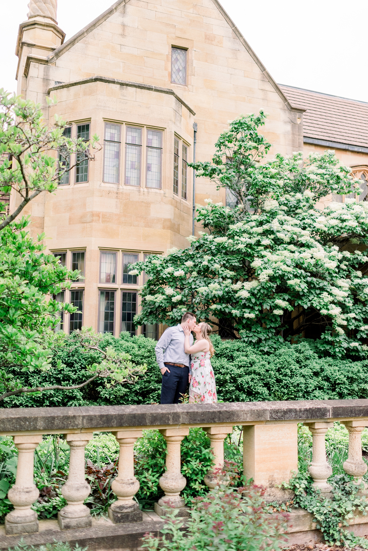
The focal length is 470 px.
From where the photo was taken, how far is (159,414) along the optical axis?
3125 mm

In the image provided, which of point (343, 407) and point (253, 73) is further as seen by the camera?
point (253, 73)

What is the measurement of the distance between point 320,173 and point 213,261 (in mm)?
4143

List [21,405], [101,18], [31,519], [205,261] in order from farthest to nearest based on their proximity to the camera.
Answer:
[101,18]
[205,261]
[21,405]
[31,519]

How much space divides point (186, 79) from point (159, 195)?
4312 millimetres

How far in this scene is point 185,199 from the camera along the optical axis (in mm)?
12375

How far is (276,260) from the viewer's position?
923 centimetres

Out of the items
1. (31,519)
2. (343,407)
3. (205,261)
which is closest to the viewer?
(31,519)

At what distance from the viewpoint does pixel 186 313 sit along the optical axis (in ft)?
23.7

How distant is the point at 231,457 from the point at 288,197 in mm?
8749

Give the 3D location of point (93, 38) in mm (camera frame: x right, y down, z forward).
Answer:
(-2346, -6157, 12289)

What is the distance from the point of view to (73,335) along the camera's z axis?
554 cm

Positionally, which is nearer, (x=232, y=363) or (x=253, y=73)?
(x=232, y=363)

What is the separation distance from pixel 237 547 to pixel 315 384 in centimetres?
686

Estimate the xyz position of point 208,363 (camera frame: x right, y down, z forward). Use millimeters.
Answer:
(366, 1296, 6945)

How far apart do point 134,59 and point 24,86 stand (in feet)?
9.80

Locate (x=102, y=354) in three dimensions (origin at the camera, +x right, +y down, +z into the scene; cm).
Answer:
(-155, 150, 899)

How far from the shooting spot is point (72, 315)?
1093cm

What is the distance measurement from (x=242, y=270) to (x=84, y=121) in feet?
16.7

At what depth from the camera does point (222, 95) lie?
1370 centimetres

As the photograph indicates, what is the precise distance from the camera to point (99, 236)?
10.7 m

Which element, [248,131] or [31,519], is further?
[248,131]

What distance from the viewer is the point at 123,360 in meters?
4.14
